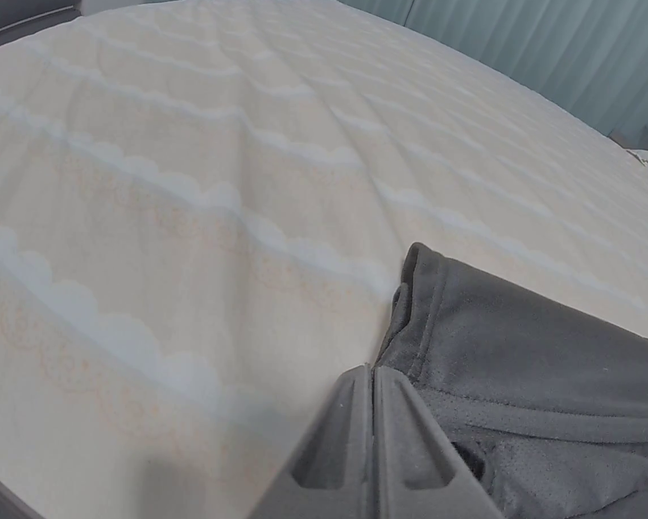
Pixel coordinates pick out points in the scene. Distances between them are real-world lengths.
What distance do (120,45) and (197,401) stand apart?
1.173ft

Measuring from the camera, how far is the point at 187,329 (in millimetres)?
108

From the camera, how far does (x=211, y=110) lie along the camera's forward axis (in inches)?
7.88

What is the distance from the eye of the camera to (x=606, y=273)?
0.670 ft

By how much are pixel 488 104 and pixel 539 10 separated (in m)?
1.152

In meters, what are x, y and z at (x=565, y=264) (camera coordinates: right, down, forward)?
(0.197, 0.009, 0.195)

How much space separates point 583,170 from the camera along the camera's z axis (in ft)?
1.254

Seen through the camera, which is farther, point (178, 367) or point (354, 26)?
point (354, 26)

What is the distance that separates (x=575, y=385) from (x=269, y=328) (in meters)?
0.156

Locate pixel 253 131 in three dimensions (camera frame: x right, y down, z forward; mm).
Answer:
(-51, -88, 194)

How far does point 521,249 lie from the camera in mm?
191

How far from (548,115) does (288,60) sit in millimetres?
760

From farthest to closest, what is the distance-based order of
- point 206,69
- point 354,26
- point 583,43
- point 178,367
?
point 583,43
point 354,26
point 206,69
point 178,367

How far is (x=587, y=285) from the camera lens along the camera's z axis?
7.27 inches

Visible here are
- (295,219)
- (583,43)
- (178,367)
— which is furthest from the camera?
(583,43)

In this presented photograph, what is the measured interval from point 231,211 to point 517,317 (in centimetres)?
15.6

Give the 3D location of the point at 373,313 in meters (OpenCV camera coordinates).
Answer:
(0.022, 0.024, 0.133)

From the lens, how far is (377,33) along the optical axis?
0.606 m

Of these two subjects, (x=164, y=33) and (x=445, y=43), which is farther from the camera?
(x=445, y=43)

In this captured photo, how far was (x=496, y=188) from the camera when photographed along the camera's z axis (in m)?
0.239

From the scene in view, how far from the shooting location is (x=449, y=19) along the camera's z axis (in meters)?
1.037

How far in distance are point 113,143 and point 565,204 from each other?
16.62 inches

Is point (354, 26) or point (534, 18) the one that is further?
point (534, 18)
